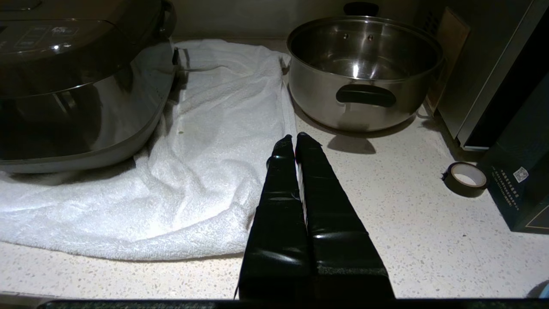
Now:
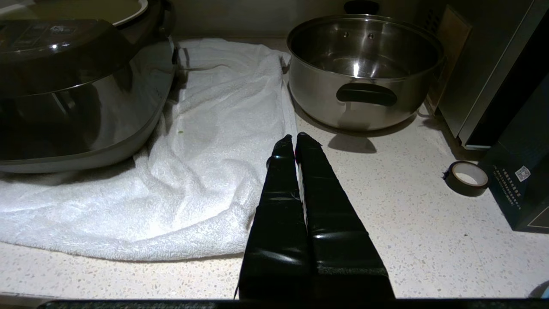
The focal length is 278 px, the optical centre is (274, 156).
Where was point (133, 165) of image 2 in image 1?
[133, 166]
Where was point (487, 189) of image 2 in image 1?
[485, 190]
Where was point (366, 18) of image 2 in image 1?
[366, 19]
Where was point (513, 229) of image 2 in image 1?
[511, 229]
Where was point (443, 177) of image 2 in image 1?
[442, 178]
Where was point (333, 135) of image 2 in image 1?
[333, 136]
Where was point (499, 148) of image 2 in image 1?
[497, 149]
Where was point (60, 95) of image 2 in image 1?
[61, 95]
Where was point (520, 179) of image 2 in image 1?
[519, 180]
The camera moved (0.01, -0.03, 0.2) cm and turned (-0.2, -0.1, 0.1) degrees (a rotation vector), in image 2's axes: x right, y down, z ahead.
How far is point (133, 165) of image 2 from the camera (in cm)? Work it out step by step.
Match in image 1: (133, 166)
Lens distortion: small
With the camera's turn undone = (133, 166) rotated by (0.2, 0.1, -0.1) degrees = (134, 165)
Shift in x = 134 − 133 = 1 px, too small to triangulate
Estimated depth ≈ 40.7 cm
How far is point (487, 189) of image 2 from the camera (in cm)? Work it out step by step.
Match in image 1: (485, 190)
Lens distortion: small
With the camera's turn undone = (485, 190) rotated by (0.2, 0.1, -0.1) degrees = (486, 189)
Shift in x = 486 − 487 = -1 px, too small to triangulate
Estimated depth ≈ 39.9 cm
